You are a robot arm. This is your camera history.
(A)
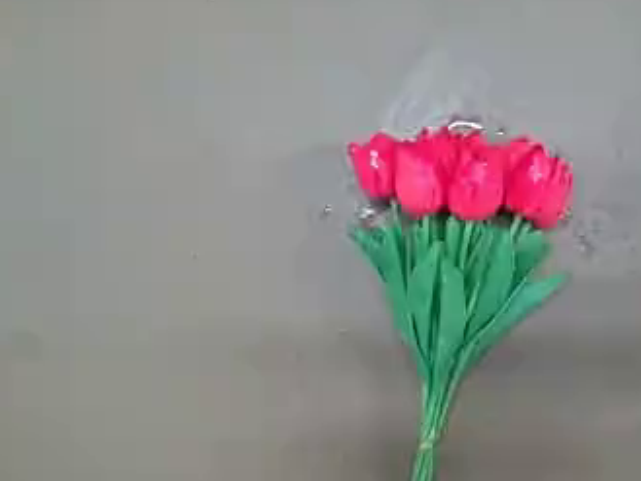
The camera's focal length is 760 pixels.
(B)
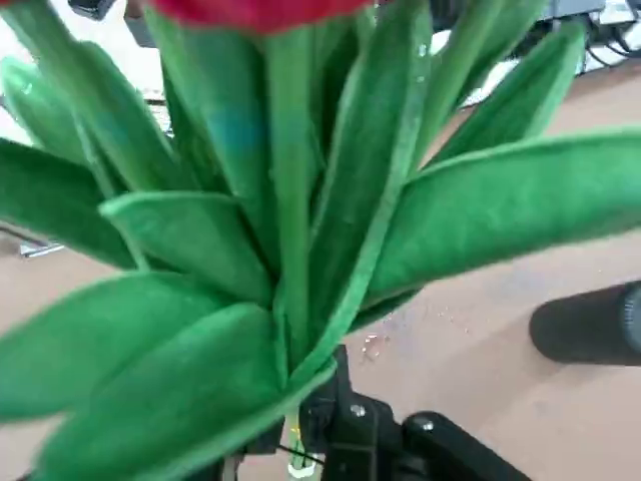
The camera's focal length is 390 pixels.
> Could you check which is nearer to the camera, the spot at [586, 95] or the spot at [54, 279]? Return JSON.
{"result": "spot at [54, 279]"}
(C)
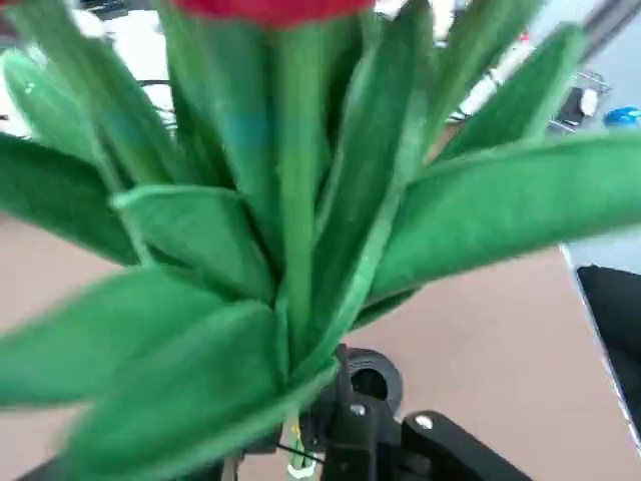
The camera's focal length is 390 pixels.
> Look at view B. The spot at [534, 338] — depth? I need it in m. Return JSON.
{"result_m": 0.583}
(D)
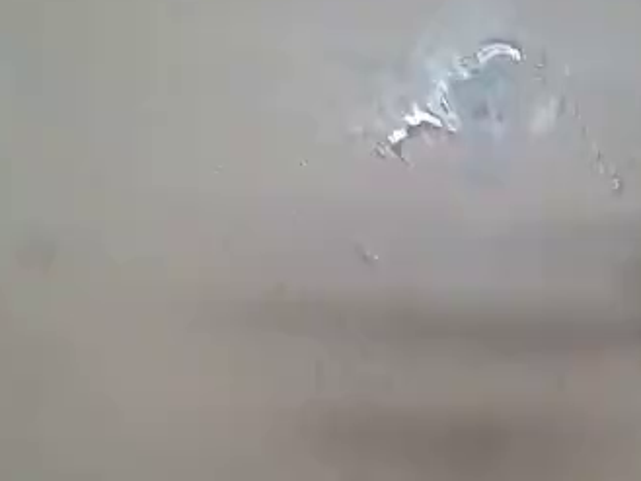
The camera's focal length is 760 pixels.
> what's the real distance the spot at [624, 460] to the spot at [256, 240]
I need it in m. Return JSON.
{"result_m": 0.329}
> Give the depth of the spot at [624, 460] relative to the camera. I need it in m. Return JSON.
{"result_m": 0.545}
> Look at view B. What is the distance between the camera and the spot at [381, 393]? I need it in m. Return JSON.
{"result_m": 0.569}
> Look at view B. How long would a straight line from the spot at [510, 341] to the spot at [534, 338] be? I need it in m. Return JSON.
{"result_m": 0.034}
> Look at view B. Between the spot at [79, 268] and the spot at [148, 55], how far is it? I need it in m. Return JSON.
{"result_m": 0.409}
